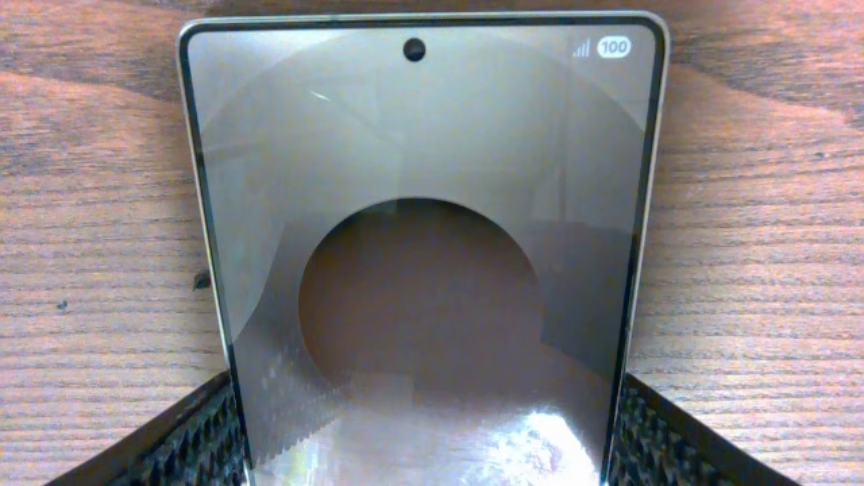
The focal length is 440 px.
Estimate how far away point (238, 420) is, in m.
0.094
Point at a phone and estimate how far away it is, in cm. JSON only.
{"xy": [424, 143], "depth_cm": 7.4}
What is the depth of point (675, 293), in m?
0.089
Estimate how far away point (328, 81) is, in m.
0.071
